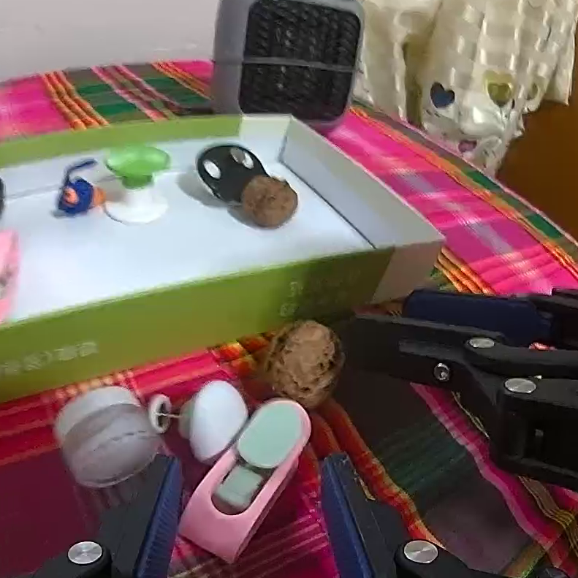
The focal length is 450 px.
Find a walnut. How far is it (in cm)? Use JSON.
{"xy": [270, 202], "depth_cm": 21.5}
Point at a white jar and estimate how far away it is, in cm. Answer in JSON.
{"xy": [105, 443], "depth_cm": 11.2}
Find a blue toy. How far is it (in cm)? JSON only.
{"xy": [76, 195], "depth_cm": 20.1}
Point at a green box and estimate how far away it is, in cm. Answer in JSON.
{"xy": [105, 341], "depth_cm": 13.9}
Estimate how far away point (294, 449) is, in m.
0.12
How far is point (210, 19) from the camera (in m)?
0.51
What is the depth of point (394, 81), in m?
0.65
